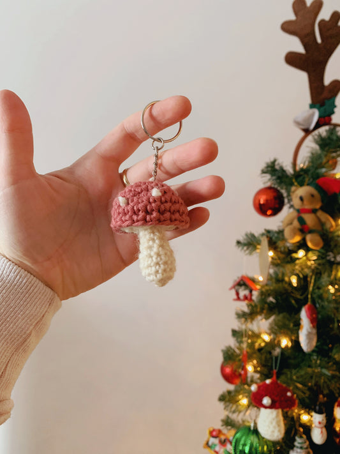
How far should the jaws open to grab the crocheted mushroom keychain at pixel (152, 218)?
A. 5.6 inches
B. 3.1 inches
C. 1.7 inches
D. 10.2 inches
C.
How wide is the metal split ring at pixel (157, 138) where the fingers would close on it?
1.0 inches
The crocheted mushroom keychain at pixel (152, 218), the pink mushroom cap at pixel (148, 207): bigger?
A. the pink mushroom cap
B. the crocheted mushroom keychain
B.
